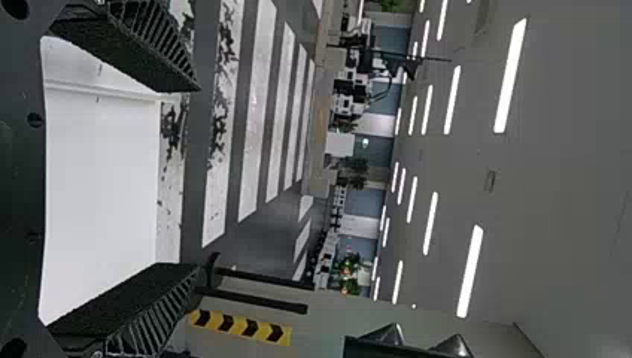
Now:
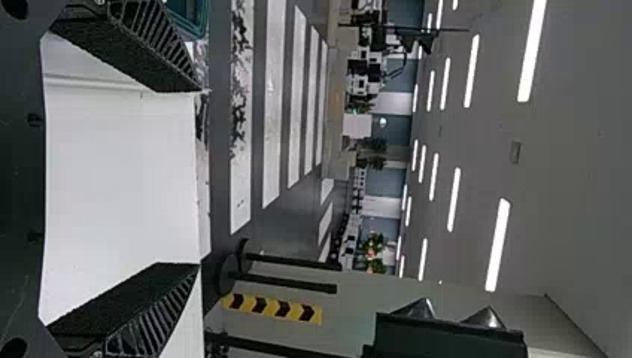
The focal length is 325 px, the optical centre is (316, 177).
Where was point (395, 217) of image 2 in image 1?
[373, 237]
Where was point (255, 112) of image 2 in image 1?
[237, 124]
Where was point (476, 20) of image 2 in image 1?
[457, 52]
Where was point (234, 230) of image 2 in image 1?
[206, 243]
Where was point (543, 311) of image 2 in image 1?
[511, 339]
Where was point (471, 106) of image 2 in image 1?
[451, 133]
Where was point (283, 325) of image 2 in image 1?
[250, 346]
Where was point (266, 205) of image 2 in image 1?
[241, 218]
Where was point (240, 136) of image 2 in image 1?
[219, 147]
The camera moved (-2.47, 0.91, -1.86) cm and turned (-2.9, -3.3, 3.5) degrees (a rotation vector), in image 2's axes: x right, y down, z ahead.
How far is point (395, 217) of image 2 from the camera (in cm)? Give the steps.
In image 1: (373, 237)
Lens distortion: small
Corrected for the turn = (373, 237) rotated by (2.9, 3.3, -3.5) degrees = (395, 217)
Disparity in x = 395 - 395 = 0 px, too small to triangulate
Depth: about 1374.2 cm
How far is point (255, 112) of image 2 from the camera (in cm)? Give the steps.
In image 1: (237, 124)
Lens distortion: small
Corrected for the turn = (237, 124) rotated by (2.9, 3.3, -3.5) degrees = (252, 112)
Disparity in x = 252 - 255 = -3 px, too small to triangulate
Depth: about 289.3 cm
